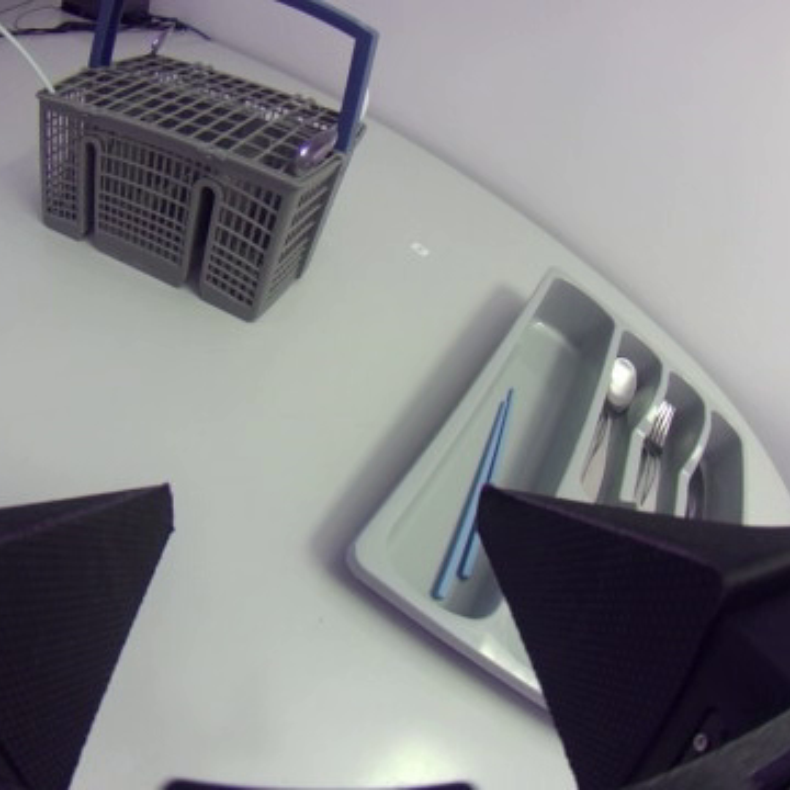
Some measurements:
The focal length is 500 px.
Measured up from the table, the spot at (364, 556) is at 3 cm.
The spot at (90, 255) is 0 cm above the table.
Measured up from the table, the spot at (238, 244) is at 6 cm.
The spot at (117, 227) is 3 cm above the table.
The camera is 25 cm above the table.
